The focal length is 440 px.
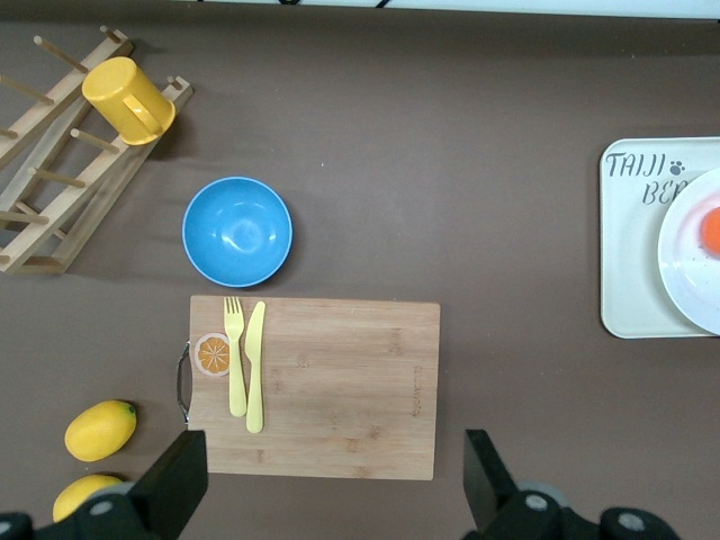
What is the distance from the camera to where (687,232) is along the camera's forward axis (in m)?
0.58

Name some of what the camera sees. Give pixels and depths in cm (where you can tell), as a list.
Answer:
- plate (686,271): 58.5 cm
- orange (711,231)

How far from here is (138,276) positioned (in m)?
0.59

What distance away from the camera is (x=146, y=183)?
58.6 centimetres

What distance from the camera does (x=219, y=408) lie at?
580mm

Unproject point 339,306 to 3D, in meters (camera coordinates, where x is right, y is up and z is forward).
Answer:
(-0.032, -0.042, 0.576)

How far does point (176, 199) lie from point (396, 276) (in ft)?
1.03

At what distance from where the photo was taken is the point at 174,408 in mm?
592

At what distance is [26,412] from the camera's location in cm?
59.3

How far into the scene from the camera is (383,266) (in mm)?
589

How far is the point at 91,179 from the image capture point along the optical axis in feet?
1.71

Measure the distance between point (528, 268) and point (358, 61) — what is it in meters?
0.36

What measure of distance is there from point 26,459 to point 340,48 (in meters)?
0.70

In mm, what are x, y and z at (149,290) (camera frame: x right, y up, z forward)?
(-291, -22, 589)

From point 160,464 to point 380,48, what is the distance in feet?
1.93
